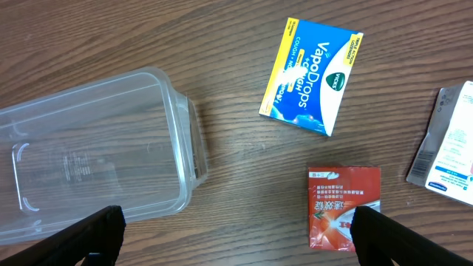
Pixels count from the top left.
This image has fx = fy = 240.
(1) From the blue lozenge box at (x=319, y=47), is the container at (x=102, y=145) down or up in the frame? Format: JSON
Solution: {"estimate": "down"}
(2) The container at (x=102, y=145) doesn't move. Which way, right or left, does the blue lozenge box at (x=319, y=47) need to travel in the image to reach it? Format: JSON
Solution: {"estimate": "left"}
